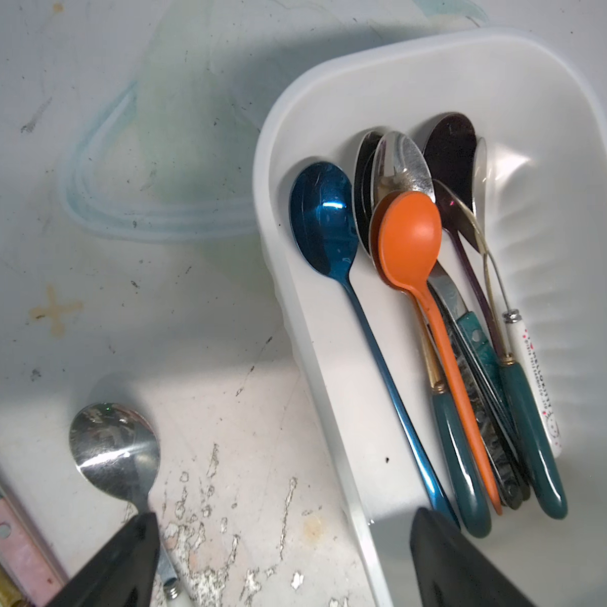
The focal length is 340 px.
Prompt: Were the photo printed and hung upside down on a wall, which of the orange spoon @ (404, 247) or the green handle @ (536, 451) would be seen nearer the ceiling?
a: the green handle b: the orange spoon
Response: a

Prompt: For someone opposite the camera, to bring the green handle closer to the orange spoon @ (404, 247), should I say move it to your left or right?
a: left b: right
Response: b

Prompt: If the silver spoon @ (115, 447) is towed to the left on screen, is it being pulled toward the green handle?
a: yes b: no
Response: b

Prompt: Would a gripper moving from the silver spoon @ (115, 447) to the orange spoon @ (404, 247) need to go rightward in the frame?
a: yes b: no
Response: a

